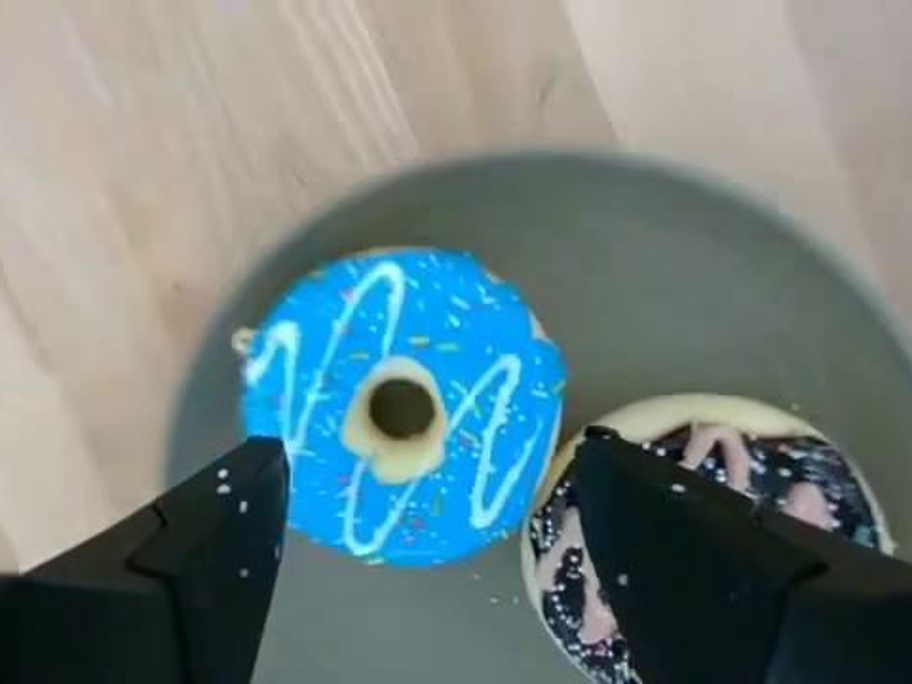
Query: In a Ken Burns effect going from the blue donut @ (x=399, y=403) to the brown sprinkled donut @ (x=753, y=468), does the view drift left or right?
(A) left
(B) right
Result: (B) right
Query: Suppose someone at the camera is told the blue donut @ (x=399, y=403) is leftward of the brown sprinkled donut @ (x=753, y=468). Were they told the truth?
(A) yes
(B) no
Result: (A) yes
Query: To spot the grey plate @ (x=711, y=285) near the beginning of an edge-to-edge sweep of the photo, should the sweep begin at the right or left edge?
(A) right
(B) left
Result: (A) right
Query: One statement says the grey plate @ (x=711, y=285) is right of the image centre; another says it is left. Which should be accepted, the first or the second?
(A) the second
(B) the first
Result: (B) the first
